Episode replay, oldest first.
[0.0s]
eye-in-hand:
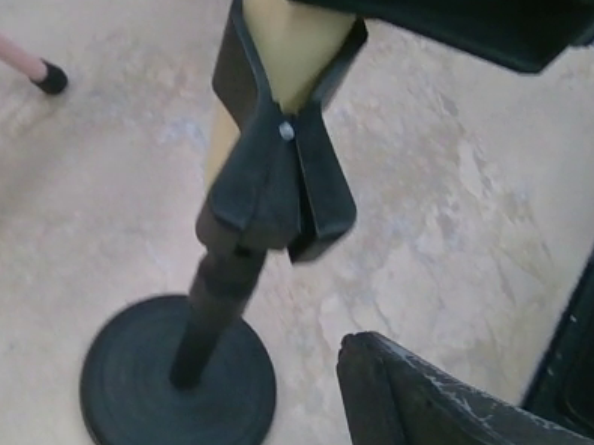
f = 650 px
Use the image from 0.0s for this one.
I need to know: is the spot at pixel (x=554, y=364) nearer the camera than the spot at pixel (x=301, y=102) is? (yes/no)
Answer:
no
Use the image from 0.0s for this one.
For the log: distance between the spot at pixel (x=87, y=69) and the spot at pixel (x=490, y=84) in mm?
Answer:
330 millimeters
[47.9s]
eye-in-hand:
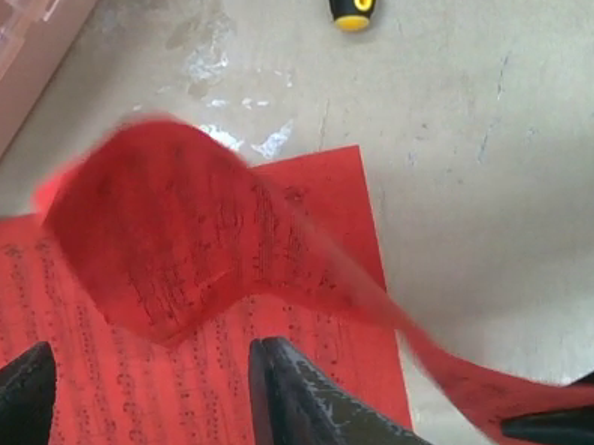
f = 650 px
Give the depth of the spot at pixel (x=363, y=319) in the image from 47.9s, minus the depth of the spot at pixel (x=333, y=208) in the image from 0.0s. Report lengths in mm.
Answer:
240 millimeters
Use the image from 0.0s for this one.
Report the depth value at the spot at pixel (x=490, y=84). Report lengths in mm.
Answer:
568 millimeters
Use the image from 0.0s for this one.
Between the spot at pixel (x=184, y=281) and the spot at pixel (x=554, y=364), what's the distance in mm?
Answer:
243 millimeters
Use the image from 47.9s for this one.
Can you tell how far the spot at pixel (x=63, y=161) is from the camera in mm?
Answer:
437 millimeters
